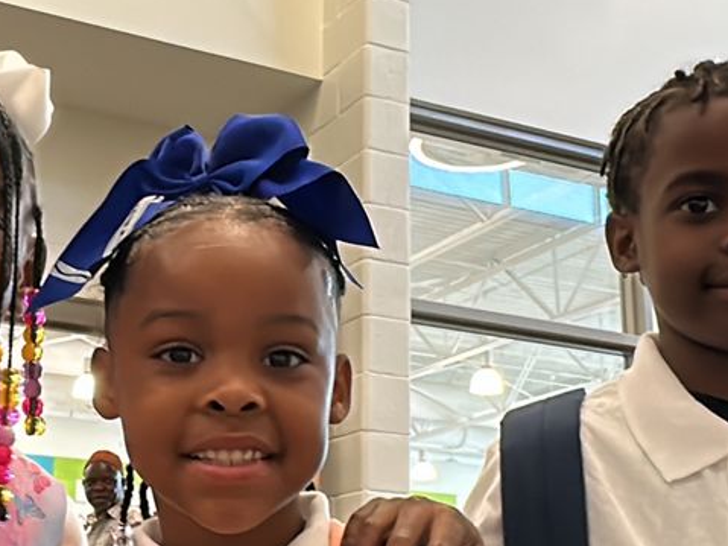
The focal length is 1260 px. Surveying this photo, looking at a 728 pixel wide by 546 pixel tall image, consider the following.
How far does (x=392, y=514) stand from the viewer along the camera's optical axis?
1.08 meters

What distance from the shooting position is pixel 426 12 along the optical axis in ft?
14.9

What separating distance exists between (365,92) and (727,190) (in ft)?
7.85

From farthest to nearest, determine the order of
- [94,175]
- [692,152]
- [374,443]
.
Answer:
[94,175] → [374,443] → [692,152]

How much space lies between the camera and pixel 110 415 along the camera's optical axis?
3.49ft

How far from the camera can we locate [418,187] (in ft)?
15.4

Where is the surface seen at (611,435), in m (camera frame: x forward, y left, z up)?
(1.26, -0.24, -0.16)

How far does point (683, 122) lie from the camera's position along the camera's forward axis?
1.26 metres

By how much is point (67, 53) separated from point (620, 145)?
8.19ft

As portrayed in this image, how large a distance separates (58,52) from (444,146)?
1631mm

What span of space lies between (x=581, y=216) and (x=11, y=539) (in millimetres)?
4199

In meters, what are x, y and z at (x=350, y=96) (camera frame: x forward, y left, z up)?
(3.63, 0.04, 0.50)

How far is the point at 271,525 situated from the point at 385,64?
2651 millimetres

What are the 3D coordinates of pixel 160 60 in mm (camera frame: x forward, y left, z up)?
(3607, 585, 607)

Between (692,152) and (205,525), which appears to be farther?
(692,152)

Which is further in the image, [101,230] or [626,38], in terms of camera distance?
[626,38]

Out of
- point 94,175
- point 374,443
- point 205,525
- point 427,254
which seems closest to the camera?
point 205,525

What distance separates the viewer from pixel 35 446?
17.0 feet

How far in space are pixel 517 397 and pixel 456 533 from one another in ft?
13.0

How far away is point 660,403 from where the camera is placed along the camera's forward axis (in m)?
1.26

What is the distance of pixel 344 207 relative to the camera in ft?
3.67

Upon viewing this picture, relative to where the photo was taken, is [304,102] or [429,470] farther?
[429,470]

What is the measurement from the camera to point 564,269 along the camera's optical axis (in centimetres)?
508
